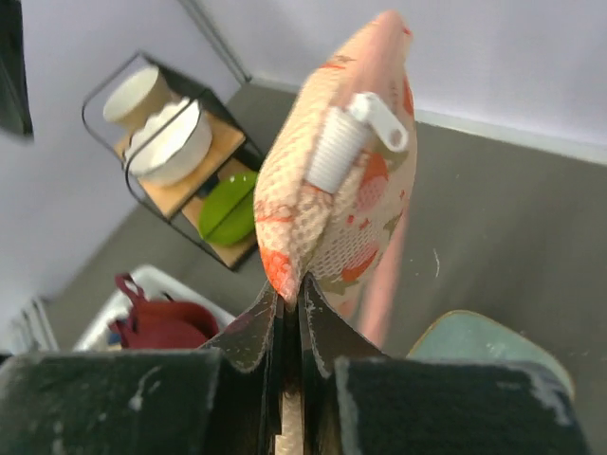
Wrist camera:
<question>What depth does the camera see the spot at (268,35) at (cm)? Return JSON.</question>
<answer>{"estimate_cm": 76}</answer>
<question>How far away from the viewer does the spot at (209,170) sit (cm)? Return JSON.</question>
<answer>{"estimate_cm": 50}</answer>
<question>Which one is more in the foreground, the spot at (411,68) or the spot at (20,228)? Return JSON.</question>
<answer>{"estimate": "spot at (411,68)"}</answer>
